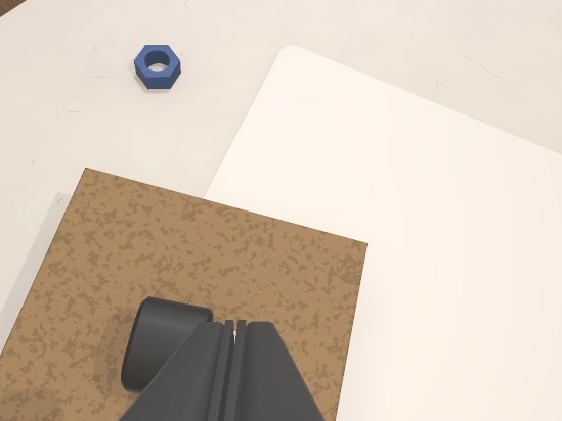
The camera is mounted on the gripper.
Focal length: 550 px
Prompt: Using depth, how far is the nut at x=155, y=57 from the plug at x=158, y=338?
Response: 0.220 m

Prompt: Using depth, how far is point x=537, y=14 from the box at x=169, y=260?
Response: 0.362 m

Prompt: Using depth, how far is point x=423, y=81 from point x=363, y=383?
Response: 0.219 m

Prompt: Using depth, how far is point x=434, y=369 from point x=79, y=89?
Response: 0.280 m

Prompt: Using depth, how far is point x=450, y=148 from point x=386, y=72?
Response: 0.074 m

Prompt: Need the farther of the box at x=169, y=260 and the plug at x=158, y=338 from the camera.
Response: The box

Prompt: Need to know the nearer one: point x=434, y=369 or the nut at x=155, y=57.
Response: Point x=434, y=369

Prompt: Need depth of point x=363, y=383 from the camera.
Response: 0.307 m

